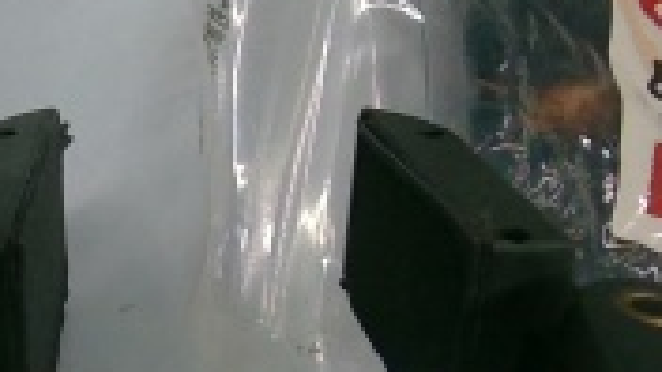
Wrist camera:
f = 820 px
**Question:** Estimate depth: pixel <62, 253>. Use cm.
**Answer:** Looks like 9.8 cm.

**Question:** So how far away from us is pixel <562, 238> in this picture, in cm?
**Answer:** It's 8.1 cm away.

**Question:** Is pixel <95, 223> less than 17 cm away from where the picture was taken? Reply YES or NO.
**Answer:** YES

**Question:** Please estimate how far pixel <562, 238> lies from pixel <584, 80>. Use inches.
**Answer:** Around 3.1 in.

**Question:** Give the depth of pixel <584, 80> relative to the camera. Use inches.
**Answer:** Roughly 6.0 in.

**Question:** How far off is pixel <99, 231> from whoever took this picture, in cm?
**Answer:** Close to 11.1 cm.

